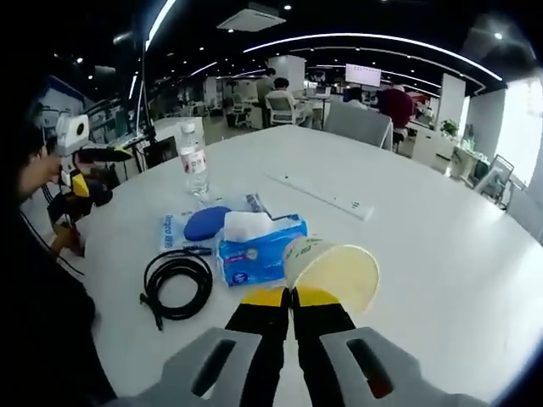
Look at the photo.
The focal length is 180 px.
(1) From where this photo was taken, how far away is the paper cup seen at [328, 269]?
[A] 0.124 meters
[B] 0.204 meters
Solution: [A]
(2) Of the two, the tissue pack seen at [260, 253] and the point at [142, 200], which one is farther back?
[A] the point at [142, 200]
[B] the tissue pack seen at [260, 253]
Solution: [A]
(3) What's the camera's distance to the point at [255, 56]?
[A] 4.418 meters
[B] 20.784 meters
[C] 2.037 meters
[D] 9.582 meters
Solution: [A]
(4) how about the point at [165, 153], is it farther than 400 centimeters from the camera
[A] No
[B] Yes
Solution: [A]
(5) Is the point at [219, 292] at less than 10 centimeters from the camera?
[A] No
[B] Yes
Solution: [A]
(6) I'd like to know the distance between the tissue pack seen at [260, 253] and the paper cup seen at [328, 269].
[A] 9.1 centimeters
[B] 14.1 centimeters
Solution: [B]
